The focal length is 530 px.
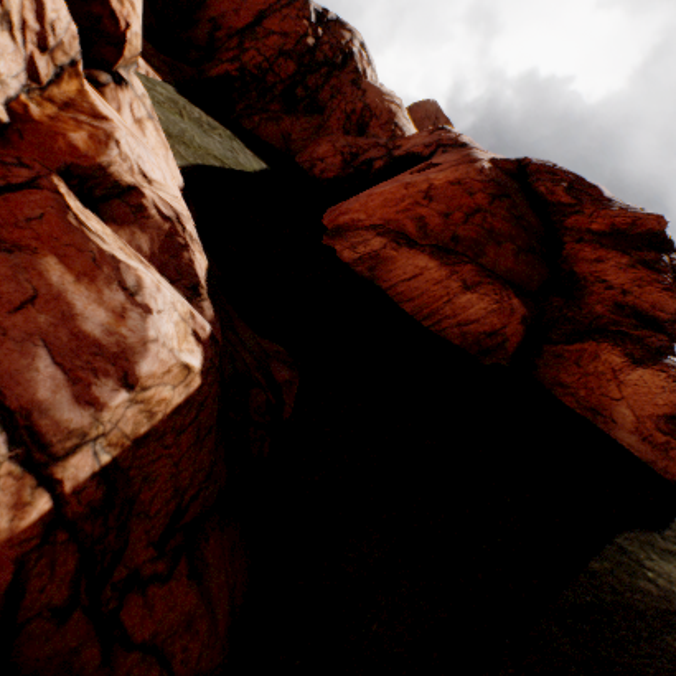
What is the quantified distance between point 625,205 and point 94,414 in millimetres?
19067

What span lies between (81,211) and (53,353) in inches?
117

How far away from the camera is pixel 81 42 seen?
1140 centimetres

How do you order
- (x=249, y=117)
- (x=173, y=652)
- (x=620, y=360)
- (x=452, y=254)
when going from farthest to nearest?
(x=249, y=117)
(x=452, y=254)
(x=620, y=360)
(x=173, y=652)

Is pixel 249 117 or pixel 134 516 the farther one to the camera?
pixel 249 117

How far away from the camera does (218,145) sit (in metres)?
21.7

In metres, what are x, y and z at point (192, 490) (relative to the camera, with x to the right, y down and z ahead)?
(-2.39, 2.41, 8.64)

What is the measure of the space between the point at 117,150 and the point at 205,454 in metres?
5.79

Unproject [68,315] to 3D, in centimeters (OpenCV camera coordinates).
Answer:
(-384, -33, 711)

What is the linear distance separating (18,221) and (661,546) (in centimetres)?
1447

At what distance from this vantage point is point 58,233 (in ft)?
24.8

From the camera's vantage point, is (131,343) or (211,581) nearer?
(131,343)

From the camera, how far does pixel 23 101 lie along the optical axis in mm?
8615

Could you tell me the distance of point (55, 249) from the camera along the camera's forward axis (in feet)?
24.3

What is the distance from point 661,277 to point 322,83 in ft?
75.6

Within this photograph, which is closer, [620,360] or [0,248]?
[0,248]

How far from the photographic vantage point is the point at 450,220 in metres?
18.4

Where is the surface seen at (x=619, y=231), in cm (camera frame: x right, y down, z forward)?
(929, -370, 1853)

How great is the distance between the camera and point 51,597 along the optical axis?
6396 mm

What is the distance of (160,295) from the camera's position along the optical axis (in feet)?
27.3

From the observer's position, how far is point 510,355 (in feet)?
58.5

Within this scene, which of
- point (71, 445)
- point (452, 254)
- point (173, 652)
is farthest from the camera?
point (452, 254)

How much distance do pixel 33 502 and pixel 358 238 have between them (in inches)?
576
